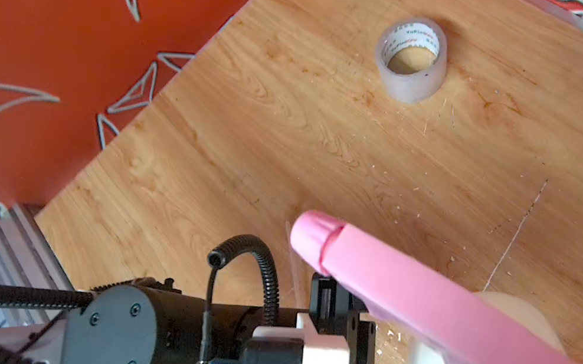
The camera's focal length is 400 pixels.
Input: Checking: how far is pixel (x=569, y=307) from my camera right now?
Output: 36.8 cm
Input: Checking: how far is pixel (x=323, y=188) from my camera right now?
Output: 53.0 cm
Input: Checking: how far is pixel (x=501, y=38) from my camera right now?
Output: 51.0 cm
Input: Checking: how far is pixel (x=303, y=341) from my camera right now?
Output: 20.0 cm
